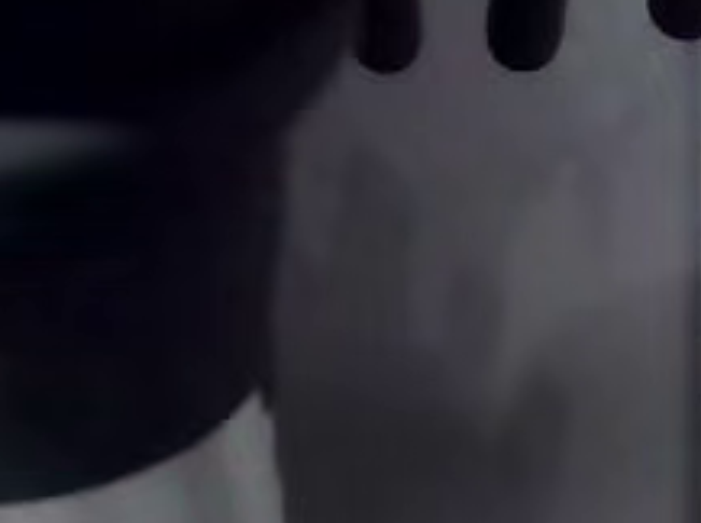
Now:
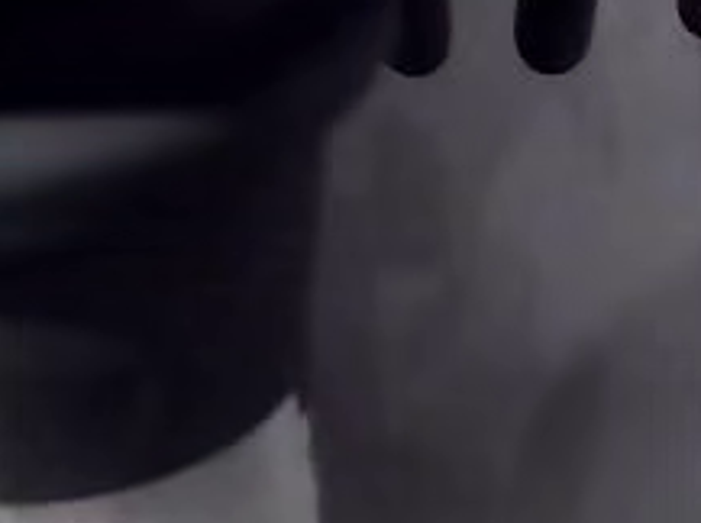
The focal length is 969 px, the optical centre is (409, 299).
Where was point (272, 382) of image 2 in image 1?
on the gripper
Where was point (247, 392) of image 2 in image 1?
on the gripper
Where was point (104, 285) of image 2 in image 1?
on the gripper
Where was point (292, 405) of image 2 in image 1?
on the gripper
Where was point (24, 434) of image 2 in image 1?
on the gripper
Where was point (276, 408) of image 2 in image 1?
on the gripper
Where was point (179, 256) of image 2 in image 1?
on the gripper
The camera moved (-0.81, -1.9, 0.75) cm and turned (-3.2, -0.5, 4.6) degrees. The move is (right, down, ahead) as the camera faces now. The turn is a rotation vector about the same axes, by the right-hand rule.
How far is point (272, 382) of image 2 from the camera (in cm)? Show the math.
Match in image 1: it moves with the camera, so can't triangulate
Depth by eye ~ 6.8 cm
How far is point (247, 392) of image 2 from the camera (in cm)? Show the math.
Match in image 1: it moves with the camera, so can't triangulate
Depth by eye ~ 6.6 cm
